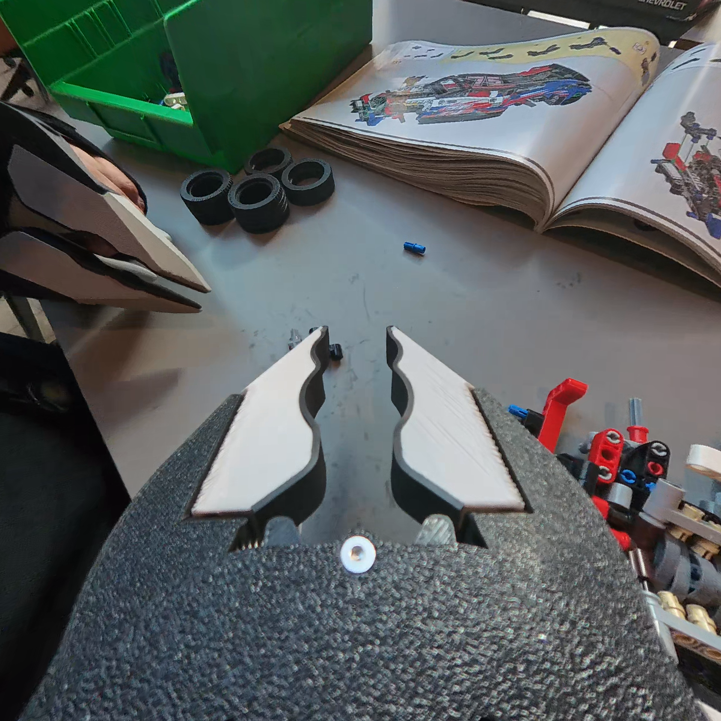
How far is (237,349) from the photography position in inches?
7.82

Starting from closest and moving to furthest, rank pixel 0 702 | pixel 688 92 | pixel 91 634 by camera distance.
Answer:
pixel 91 634, pixel 0 702, pixel 688 92

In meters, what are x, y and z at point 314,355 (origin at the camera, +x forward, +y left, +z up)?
(0.114, 0.017, 0.002)

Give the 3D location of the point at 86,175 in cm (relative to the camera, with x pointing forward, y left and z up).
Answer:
(15.0, 13.6, 9.2)

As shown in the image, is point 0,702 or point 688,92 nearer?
point 0,702

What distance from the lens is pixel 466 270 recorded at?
0.205 metres

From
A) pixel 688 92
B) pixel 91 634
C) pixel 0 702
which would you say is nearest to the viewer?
pixel 91 634

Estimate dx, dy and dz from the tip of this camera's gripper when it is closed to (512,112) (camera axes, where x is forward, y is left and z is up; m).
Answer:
(0.062, -0.108, 0.162)

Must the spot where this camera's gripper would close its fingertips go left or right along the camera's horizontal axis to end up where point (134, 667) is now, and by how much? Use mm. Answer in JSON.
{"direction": "left", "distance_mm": 29}

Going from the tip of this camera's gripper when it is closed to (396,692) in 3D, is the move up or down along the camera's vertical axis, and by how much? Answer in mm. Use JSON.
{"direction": "down", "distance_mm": 56}

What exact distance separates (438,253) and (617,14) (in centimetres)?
39.4

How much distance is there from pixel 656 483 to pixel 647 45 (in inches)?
12.89

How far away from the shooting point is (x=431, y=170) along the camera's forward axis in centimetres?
22.6

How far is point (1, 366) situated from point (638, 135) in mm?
426

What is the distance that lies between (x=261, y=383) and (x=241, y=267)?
0.540ft

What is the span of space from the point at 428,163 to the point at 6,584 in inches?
13.24

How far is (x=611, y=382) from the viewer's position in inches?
6.39

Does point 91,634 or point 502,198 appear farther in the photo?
point 502,198

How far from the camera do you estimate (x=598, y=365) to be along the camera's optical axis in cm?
16.7

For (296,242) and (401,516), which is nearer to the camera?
(401,516)

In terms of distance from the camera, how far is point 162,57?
0.339 meters

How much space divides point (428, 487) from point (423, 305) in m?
0.147

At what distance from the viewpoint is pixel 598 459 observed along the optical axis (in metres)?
0.123

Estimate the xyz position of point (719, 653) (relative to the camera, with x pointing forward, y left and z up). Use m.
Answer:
(0.089, -0.106, -0.086)

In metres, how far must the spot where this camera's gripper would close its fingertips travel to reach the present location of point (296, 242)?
0.124

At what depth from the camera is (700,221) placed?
16.6cm

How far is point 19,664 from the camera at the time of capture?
134 mm
